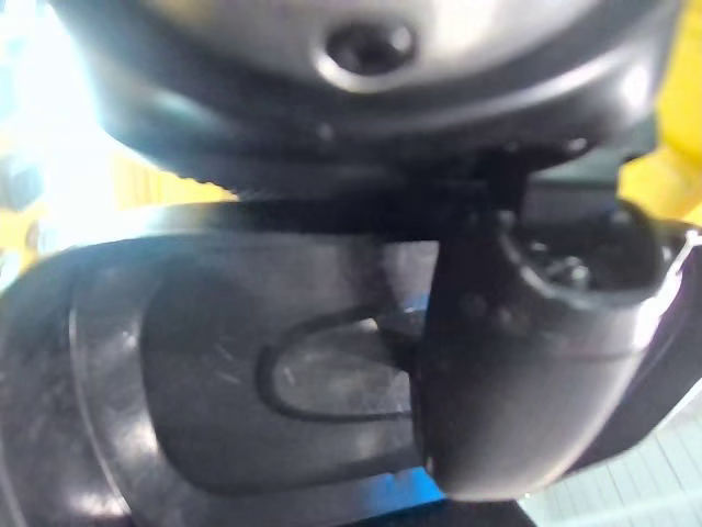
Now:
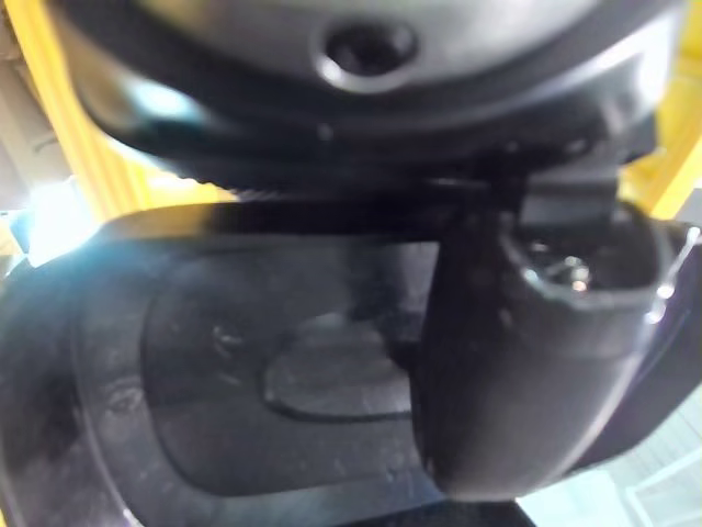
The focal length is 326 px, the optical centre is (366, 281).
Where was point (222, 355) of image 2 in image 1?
moved
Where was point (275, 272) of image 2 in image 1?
moved
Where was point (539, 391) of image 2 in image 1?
on the gripper
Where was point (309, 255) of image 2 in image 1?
moved
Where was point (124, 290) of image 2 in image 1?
moved
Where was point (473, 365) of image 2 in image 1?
on the gripper
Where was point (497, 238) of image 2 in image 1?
on the gripper
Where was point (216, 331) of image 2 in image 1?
moved
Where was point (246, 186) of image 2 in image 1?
on the gripper
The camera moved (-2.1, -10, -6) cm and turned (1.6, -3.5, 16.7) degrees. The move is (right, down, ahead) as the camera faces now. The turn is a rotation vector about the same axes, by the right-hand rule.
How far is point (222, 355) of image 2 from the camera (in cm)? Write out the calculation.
In image 1: it moved, so can't triangulate
Depth ≈ 9.2 cm
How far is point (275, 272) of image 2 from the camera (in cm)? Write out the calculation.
In image 1: it moved, so can't triangulate
Depth ≈ 8.4 cm
